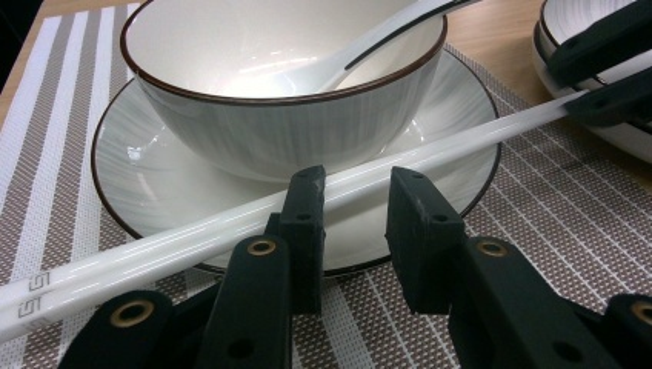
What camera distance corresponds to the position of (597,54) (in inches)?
4.86

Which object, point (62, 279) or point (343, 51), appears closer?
point (62, 279)

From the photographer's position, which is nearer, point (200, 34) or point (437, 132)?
point (200, 34)

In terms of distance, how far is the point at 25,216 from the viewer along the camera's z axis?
0.156 metres

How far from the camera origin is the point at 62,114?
0.208m

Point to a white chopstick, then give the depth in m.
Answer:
(229, 223), 0.097 m

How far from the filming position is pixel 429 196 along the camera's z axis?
0.079m

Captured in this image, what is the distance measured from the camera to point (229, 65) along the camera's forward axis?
0.513ft

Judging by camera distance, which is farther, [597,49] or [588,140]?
[588,140]

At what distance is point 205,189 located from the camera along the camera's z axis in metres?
0.152

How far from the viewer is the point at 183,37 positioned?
14.0cm

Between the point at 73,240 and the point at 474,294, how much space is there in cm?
16.4

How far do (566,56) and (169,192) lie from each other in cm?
17.0

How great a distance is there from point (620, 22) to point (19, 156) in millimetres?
284

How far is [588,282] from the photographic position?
0.418 ft

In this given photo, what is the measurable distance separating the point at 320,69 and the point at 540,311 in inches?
4.68

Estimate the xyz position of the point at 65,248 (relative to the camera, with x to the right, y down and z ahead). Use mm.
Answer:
(-113, 27, 144)

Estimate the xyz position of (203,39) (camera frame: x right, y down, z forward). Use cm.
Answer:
(-5.4, -6.5, 14.7)
